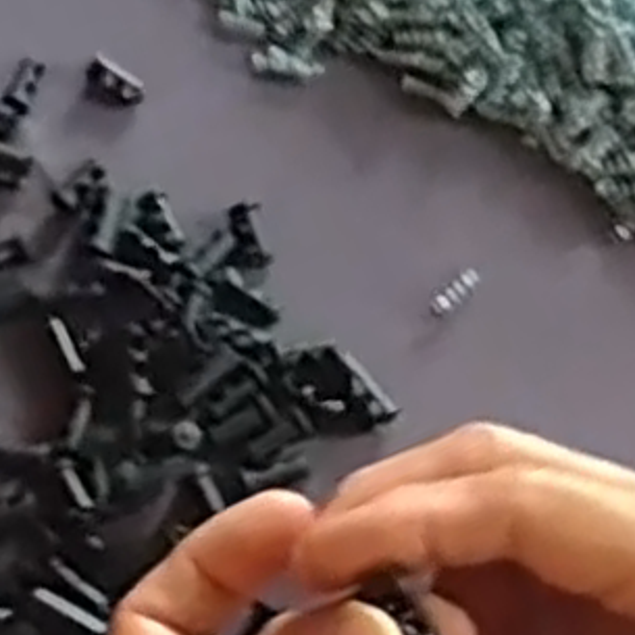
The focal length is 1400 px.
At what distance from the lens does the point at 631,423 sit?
1.113 feet

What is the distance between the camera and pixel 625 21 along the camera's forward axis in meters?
0.360

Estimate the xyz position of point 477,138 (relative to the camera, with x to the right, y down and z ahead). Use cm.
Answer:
(4.1, -4.6, 36.4)

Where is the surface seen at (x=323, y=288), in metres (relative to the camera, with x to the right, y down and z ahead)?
(0.001, -0.007, 0.344)

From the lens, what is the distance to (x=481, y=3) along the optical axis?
364mm

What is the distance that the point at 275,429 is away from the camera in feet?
1.071

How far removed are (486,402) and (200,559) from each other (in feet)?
0.277

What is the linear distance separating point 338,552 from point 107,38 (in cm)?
16.4

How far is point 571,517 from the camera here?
26.2 centimetres

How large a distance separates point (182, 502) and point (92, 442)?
2.5 cm

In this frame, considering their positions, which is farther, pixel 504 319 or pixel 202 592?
pixel 504 319

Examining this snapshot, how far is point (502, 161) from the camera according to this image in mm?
362

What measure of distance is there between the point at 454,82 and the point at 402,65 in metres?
0.014

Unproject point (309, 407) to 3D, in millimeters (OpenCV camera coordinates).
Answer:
(-2, 21, 329)

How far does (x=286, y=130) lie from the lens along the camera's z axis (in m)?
0.360

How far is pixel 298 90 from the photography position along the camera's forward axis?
366mm

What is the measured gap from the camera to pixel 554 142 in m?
0.361

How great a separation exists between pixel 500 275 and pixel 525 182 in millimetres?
27

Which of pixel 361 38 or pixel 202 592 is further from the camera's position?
pixel 361 38

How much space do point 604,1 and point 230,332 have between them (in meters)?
0.130
